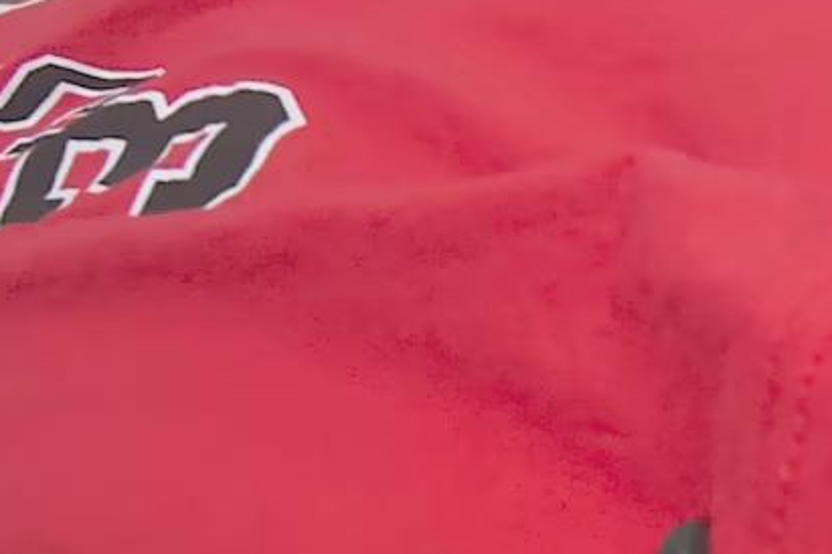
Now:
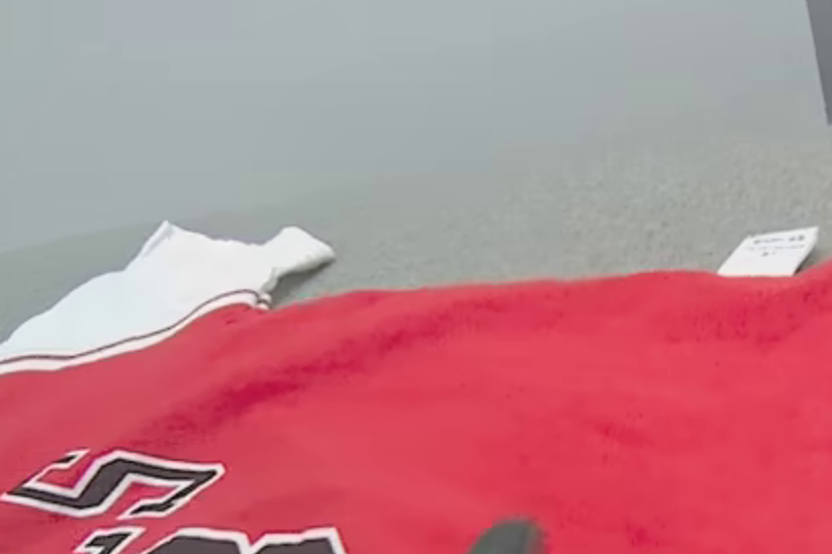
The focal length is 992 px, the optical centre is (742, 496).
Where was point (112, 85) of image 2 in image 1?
out of view
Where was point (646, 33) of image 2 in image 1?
out of view
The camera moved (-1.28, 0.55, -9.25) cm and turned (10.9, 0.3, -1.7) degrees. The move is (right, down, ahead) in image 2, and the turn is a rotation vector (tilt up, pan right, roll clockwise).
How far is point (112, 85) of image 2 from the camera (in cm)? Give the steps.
Same point in image 1: out of view, so can't triangulate
Depth by eye ≈ 85.2 cm
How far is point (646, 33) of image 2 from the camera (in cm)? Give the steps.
Same point in image 1: out of view, so can't triangulate
Depth by eye ≈ 70.7 cm
